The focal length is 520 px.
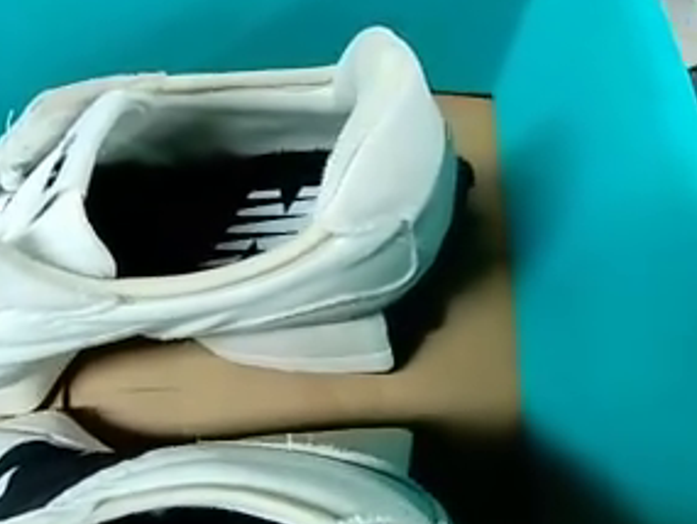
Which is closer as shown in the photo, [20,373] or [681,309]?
[681,309]

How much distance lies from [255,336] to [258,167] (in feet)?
0.21

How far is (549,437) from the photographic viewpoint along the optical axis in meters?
0.17

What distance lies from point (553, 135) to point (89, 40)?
0.20m

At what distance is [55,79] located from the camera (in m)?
0.21

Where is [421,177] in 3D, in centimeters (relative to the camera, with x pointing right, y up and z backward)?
(1.7, 2.0, -12.1)

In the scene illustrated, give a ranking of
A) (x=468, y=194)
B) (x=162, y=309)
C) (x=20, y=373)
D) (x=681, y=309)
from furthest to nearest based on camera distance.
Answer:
1. (x=468, y=194)
2. (x=20, y=373)
3. (x=162, y=309)
4. (x=681, y=309)

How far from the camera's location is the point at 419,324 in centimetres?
21.3

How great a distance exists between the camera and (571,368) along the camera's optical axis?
0.15 m

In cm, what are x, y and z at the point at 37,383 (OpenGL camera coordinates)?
(-13.7, -4.2, -19.0)

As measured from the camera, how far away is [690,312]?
8.9 cm

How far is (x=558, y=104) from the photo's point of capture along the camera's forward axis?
0.16 metres

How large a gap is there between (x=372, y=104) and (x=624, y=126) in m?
0.07

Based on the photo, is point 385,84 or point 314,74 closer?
point 385,84

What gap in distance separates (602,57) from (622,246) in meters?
0.06

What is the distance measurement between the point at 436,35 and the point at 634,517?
0.20m

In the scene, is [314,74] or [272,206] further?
[272,206]

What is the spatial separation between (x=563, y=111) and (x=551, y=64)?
2.3cm

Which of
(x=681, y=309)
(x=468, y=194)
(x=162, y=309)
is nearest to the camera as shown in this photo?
(x=681, y=309)

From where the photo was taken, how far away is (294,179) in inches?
7.43

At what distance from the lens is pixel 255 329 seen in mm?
167

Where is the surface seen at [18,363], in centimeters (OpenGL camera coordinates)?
(-12.2, -2.7, -15.7)

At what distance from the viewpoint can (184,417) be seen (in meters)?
0.20
